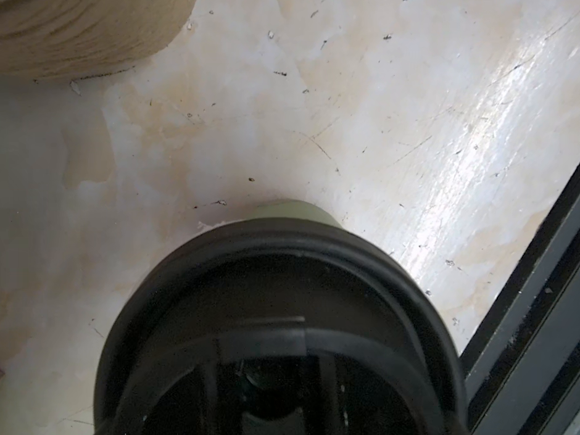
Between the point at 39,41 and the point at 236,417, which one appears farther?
the point at 39,41

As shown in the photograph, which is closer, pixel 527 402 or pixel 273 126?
pixel 273 126

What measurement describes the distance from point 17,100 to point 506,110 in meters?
0.241

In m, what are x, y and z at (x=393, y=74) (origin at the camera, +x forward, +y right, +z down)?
(0.196, 0.049, -0.063)

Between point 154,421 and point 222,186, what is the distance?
0.137 meters

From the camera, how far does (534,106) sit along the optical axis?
19.7cm

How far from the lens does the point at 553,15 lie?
7.44 inches

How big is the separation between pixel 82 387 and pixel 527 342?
0.795 ft

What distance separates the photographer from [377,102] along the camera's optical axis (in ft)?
0.651

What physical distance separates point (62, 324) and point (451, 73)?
9.32 inches

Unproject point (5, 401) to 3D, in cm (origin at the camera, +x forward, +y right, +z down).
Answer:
(23.8, -16.7, 10.1)

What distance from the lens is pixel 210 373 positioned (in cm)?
8.0

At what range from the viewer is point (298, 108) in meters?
0.200

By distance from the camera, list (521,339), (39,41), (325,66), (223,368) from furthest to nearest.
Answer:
(521,339) > (325,66) > (39,41) > (223,368)

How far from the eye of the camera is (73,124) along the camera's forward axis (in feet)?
0.674

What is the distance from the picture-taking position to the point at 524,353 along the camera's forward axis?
0.219 m

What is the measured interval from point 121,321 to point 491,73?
186 mm

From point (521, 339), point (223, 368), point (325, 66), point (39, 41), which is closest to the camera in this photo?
point (223, 368)

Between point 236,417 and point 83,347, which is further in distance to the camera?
point 83,347

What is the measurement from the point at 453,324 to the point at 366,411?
151 millimetres

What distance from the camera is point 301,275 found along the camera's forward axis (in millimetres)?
88

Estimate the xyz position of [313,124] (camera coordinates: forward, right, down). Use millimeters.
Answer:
(202, 11, -42)

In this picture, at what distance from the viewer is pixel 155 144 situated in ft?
0.675
